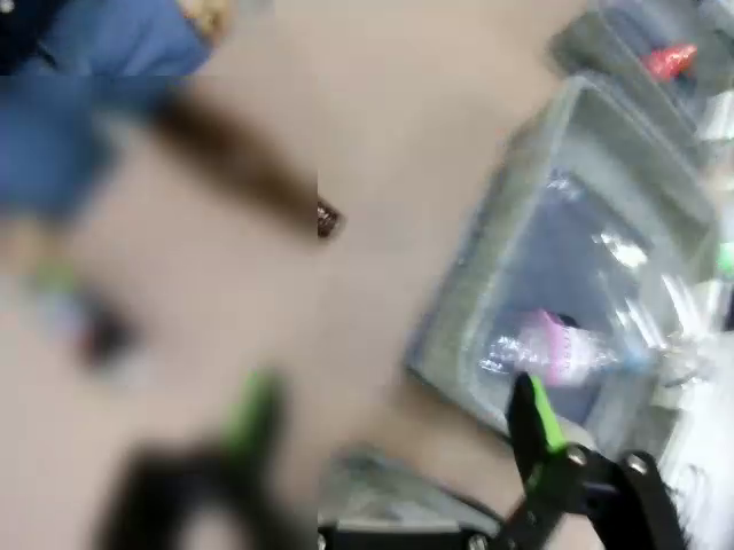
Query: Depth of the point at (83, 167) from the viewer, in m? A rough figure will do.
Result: About 0.33 metres from the camera.
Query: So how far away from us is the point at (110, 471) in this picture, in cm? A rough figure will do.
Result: Its depth is about 29 centimetres.
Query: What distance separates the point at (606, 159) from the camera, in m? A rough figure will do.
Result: Its depth is about 0.35 metres.
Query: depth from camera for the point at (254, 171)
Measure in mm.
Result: Depth: 350 millimetres.
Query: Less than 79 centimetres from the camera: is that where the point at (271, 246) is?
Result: yes
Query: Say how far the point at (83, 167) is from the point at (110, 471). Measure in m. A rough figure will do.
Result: Straight line: 0.29 metres.
